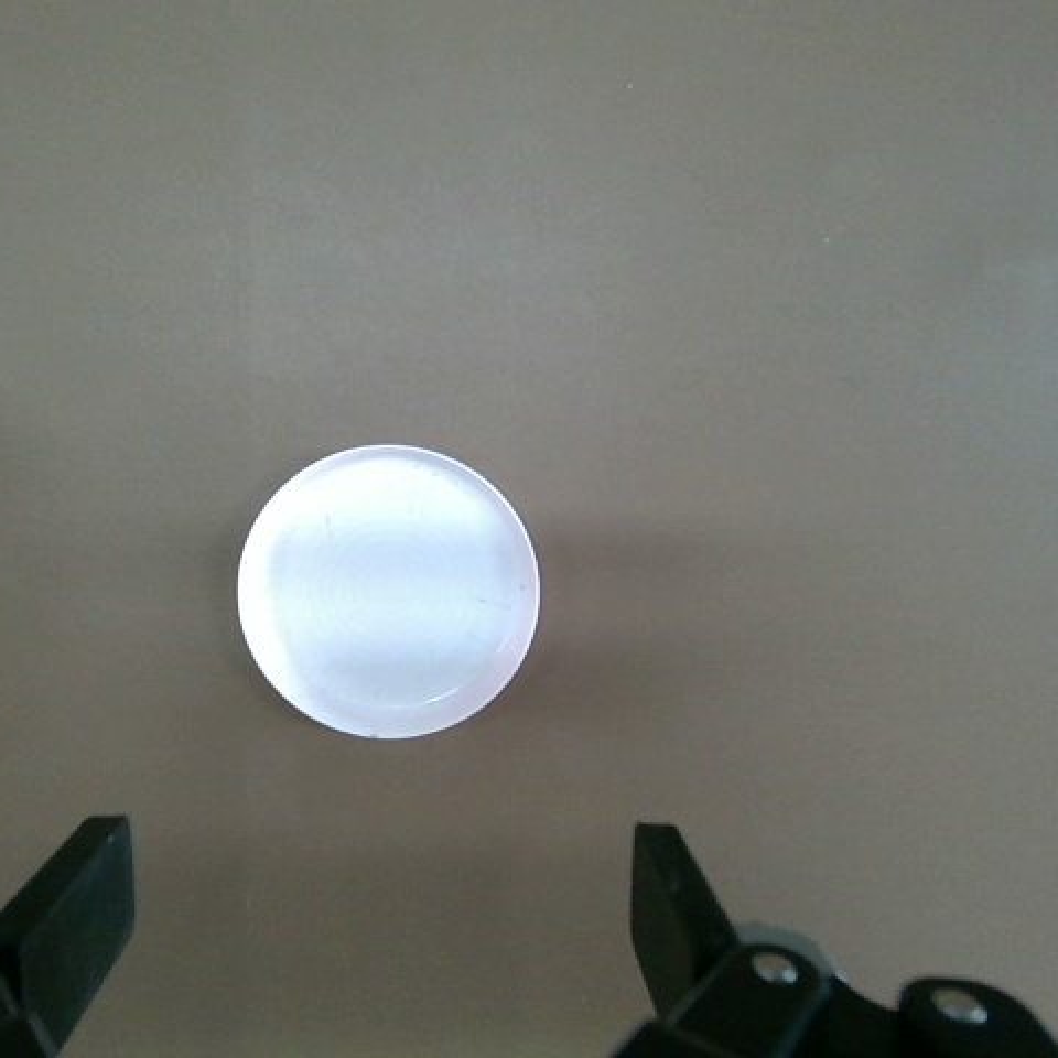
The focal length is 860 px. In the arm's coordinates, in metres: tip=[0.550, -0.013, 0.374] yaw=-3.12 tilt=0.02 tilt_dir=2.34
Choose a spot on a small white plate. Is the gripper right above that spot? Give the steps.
Small white plate: pixel (389, 571)
Going straight down, the gripper lands at: (413, 549)
Gap right in the picture ≈ -0.016 m
Gap up in the picture ≈ -0.015 m
Picture right, in the arm's axes = (cos(yaw), sin(yaw)) = (cos(-3.12), sin(-3.12)) = (-1.000, -0.022)
Picture up, in the arm's axes = (-sin(yaw), cos(yaw)) = (0.022, -1.000)
Move = gap right × picture right + gap up × picture up = -0.016 × (-1.000, -0.022) + (-0.015) × (0.022, -1.000) = (0.016, 0.015) m
Target = tip + move = (0.550, -0.013) + (0.016, 0.015) = (0.566, 0.002) m
Distance to move = √(0.016² + 0.015²) = 0.022 m
Lined up (within 0.02 m)? 0.022 ≥ 0.02, so no
